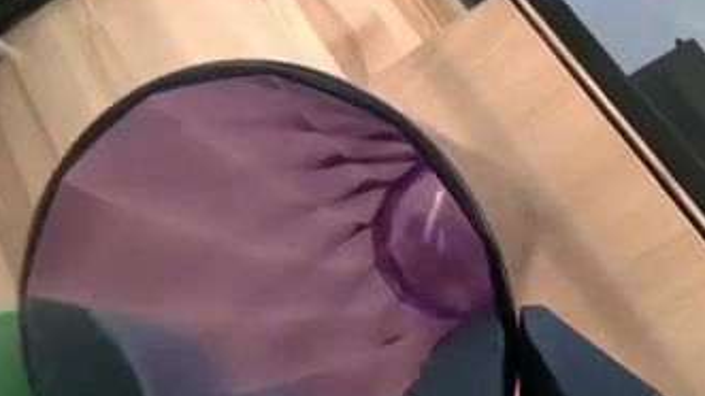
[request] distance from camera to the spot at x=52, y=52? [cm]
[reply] 58.5 cm
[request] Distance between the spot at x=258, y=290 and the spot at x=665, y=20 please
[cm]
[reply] 134.7 cm
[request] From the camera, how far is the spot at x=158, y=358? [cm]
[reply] 14.8 cm
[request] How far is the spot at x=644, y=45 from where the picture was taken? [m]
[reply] 1.283 m
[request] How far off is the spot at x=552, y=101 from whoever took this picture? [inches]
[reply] 10.9 in
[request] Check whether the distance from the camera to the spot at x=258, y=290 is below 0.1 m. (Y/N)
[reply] N
